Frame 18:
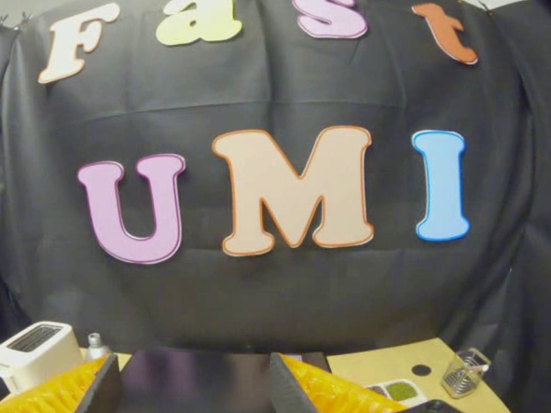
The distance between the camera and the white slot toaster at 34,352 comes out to 39 centimetres.
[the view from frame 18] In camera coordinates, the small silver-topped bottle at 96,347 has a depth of 46 centimetres.
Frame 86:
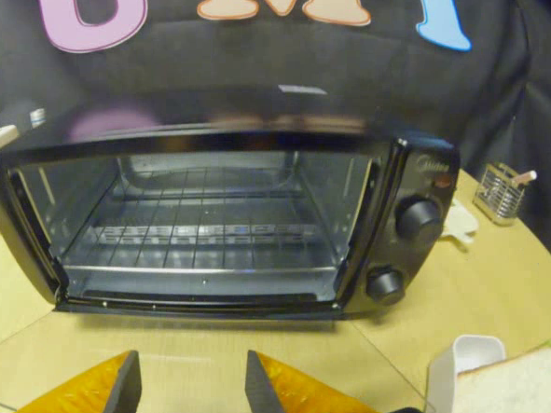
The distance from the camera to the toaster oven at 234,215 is 35 centimetres.
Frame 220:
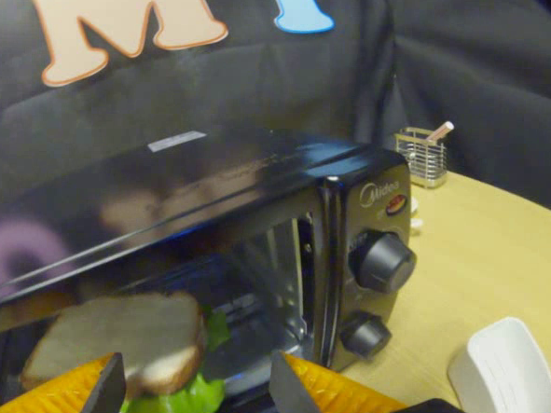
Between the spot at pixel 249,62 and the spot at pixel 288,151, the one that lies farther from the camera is the spot at pixel 249,62.
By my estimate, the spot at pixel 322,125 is 72 centimetres from the camera.
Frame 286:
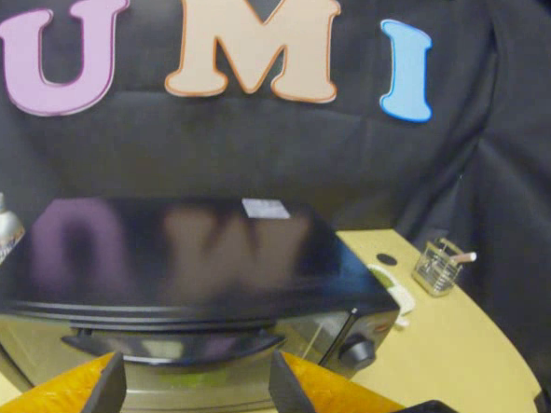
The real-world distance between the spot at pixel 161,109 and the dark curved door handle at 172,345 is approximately 52 centimetres.
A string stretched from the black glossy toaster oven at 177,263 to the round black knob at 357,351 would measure 17 centimetres.
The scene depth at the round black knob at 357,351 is 22 centimetres.
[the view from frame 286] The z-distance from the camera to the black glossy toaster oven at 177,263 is 22 centimetres.
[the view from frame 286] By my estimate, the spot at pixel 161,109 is 54 centimetres from the camera.
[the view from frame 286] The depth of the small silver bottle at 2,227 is 30 centimetres.
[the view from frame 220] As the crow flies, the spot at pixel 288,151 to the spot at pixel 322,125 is 59 centimetres.
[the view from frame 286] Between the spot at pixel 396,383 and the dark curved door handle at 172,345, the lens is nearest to the dark curved door handle at 172,345.
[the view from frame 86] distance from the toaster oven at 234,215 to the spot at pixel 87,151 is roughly 22 centimetres
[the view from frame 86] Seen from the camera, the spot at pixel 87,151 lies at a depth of 15 centimetres.
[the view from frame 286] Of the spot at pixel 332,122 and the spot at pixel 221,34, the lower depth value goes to the spot at pixel 221,34.
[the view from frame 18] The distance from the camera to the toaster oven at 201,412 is 29 centimetres.
